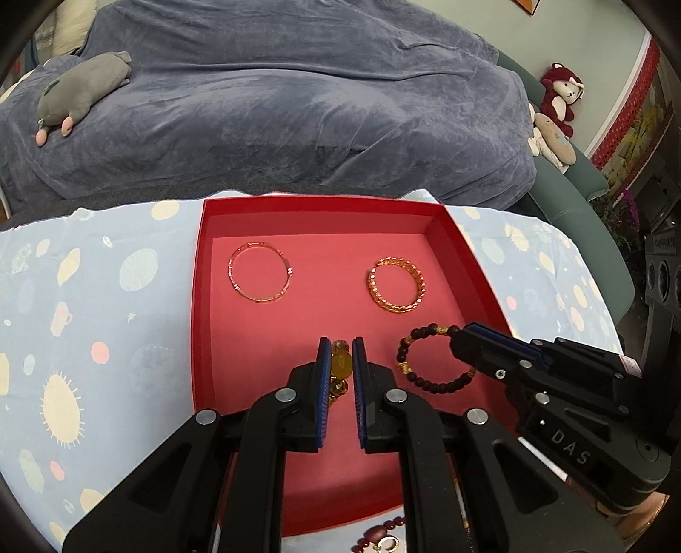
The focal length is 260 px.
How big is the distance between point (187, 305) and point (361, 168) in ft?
2.204

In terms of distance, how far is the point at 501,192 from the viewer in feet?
2.992

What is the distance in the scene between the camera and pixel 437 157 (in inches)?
29.39

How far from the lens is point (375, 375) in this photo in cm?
9.3

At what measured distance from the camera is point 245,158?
2.001ft

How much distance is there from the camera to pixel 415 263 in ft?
0.888

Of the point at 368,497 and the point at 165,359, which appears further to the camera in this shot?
the point at 165,359

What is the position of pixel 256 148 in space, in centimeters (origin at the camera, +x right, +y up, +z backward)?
(-21.9, 33.3, -59.8)

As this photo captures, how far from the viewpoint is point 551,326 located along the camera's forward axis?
282mm

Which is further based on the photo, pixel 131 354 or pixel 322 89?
pixel 322 89

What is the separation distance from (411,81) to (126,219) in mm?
1112

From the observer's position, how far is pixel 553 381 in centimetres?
8.0

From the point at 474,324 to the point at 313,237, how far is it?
17.1cm

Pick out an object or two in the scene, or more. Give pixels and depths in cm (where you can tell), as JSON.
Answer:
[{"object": "dark bead bracelet", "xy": [430, 362]}, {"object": "gold chain cuff", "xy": [397, 286]}, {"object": "red bead bracelet", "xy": [379, 532]}, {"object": "thin gold bangle", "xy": [261, 272]}, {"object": "red tray", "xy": [200, 298], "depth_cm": 16.2}]

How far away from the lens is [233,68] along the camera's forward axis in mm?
669

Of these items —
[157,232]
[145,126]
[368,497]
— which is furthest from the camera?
[145,126]

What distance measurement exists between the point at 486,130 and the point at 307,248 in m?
1.016

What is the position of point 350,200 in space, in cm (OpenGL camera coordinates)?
(0.9, 7.0, -23.4)
